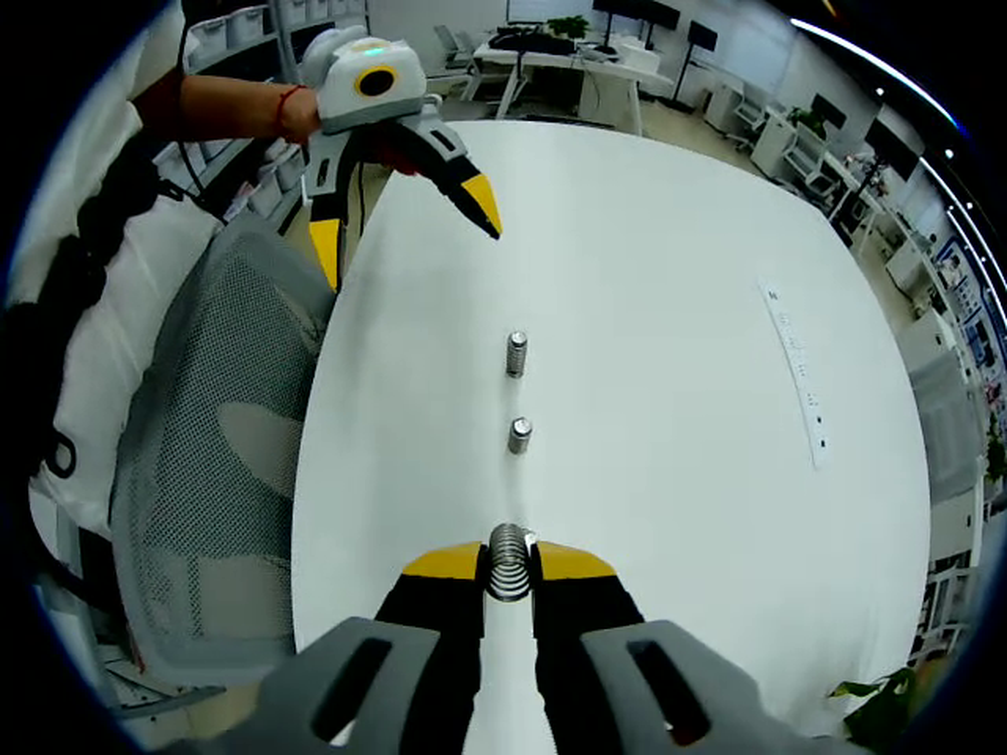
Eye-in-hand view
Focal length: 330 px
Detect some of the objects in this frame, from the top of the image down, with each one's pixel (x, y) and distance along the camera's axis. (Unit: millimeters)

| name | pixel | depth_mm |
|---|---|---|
| white storage bin | [290, 167] | 1324 |
| white storage bin | [266, 197] | 1246 |
| small metal cylinder | [516, 342] | 254 |
| white desk | [667, 365] | 317 |
| small metal cylinder | [520, 428] | 226 |

